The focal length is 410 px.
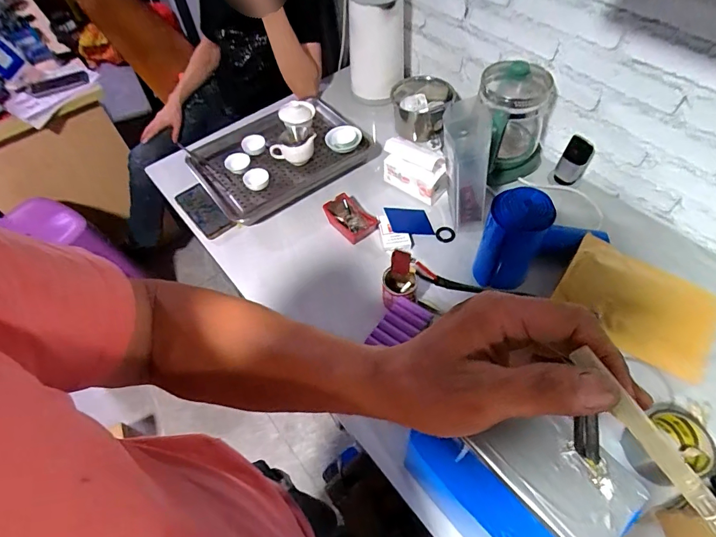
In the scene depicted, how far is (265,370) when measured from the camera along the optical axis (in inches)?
12.12

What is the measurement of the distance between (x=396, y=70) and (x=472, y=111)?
35.2 centimetres

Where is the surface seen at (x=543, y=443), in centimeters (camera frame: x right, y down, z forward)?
(13.4, 12.7, 29.8)

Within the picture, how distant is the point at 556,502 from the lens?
11.03 inches

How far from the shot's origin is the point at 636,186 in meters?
0.847

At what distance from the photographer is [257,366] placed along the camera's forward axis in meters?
0.310

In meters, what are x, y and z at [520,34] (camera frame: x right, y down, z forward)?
(0.330, -0.478, 0.840)

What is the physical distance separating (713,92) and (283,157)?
0.795 metres

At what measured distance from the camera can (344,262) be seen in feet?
2.772

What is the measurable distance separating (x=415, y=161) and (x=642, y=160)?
441 millimetres

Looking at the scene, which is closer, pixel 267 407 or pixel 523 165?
pixel 267 407

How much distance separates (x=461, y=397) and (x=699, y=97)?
2.528 ft

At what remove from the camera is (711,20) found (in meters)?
0.603

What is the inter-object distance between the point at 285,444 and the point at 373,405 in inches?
48.91

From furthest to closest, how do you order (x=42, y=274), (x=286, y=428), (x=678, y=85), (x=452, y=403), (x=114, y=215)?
(x=114, y=215) > (x=286, y=428) > (x=678, y=85) > (x=42, y=274) > (x=452, y=403)

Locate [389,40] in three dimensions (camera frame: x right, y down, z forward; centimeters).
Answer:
(7.5, -55.0, 99.5)

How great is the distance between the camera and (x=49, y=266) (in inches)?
10.30

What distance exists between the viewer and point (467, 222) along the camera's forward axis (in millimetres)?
827

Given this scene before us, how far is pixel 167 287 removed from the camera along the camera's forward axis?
1.188 feet

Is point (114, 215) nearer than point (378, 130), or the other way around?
point (378, 130)

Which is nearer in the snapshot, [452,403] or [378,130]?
[452,403]

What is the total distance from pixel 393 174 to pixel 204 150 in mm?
466

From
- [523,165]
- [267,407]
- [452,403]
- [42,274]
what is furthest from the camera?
[523,165]
